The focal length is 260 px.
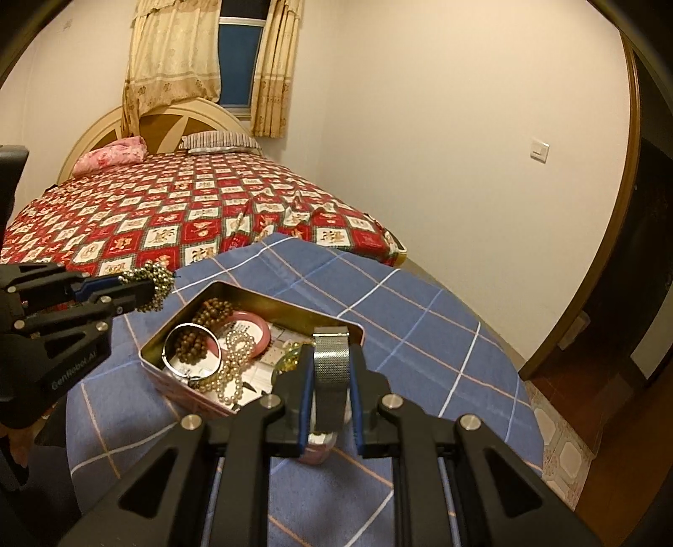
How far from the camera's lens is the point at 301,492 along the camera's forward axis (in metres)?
0.17

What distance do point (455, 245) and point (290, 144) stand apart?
6.023 ft

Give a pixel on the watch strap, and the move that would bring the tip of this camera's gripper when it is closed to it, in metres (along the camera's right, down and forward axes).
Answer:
(332,364), offset (0.001, -0.001, -0.016)

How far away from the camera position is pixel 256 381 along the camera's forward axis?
255 mm

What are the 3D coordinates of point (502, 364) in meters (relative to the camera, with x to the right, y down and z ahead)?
(0.261, 0.115, 0.308)

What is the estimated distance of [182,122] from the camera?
5.146 ft

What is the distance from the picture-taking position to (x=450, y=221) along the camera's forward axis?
4.435ft

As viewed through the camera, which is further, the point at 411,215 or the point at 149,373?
the point at 411,215

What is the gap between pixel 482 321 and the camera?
1.27m

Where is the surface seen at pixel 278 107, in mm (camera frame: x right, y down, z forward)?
(-443, -1605, 1860)

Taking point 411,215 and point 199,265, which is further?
point 411,215

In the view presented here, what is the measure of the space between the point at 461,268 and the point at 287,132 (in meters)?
1.98

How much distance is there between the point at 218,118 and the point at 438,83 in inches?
68.01

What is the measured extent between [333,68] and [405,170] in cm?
150.0

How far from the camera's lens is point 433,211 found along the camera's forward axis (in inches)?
56.84

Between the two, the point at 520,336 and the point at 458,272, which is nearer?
the point at 520,336

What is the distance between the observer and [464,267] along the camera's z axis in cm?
133.5

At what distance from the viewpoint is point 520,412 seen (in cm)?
23.2
